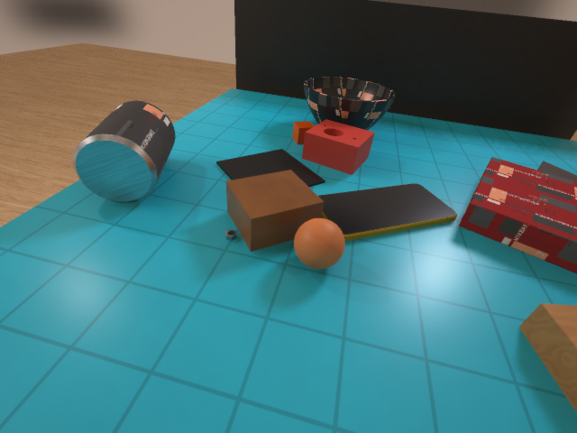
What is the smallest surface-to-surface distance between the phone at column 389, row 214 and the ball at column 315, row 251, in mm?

20 millimetres

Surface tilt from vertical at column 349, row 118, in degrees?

26 deg

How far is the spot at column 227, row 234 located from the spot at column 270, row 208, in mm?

49 millimetres

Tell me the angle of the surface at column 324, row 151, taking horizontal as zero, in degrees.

90 deg

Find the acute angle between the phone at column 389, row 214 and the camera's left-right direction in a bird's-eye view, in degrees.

19 deg

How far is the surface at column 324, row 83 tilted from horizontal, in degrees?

77 deg

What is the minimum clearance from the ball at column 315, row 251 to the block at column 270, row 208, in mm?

12 millimetres

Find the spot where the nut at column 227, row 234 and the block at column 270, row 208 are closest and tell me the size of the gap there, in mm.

4 millimetres

